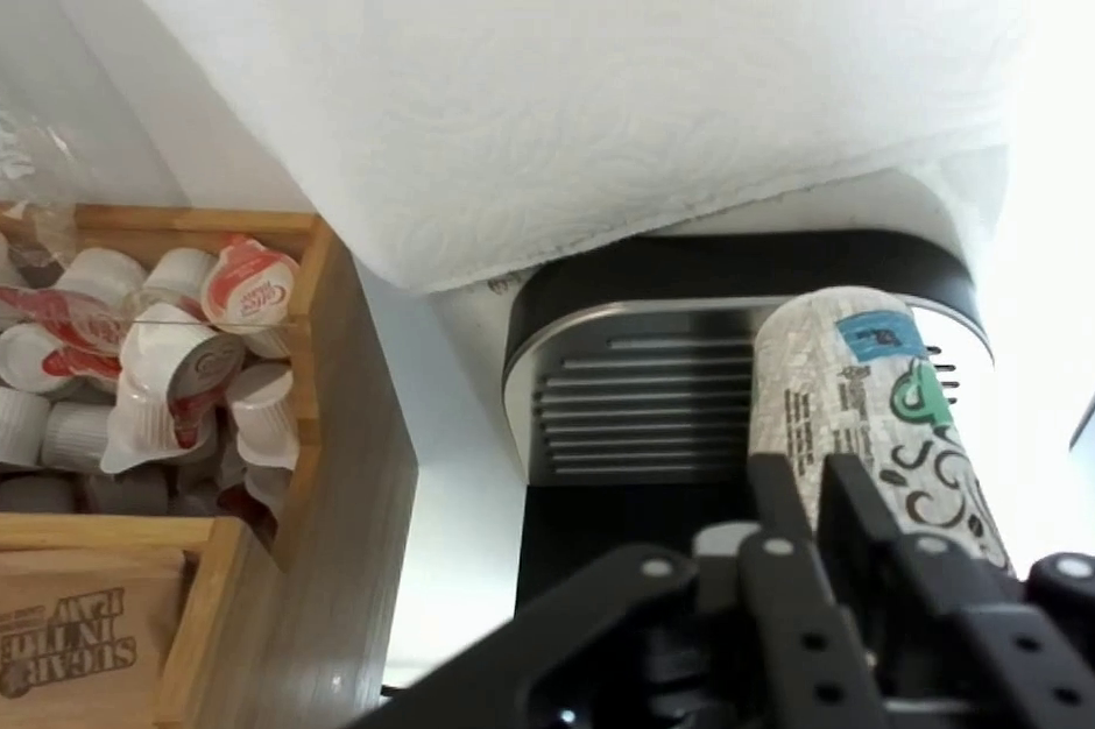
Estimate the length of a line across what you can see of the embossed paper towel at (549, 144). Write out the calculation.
True span ≈ 24.4 cm
Edges: (266, 144), (990, 144)
Span in pixels = 990 - 266 = 724 px
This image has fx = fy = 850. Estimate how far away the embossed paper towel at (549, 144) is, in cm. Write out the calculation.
Depth = focal length * true span / span in pixels = 850 * 24.4 / 724 = 28.6 cm
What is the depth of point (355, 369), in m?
0.346
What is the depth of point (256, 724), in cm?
25.5
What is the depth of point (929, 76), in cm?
27.1
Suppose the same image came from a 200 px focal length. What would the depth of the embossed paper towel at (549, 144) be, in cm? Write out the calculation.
Depth = focal length * true span / span in pixels = 200 * 24.4 / 724 = 6.7 cm
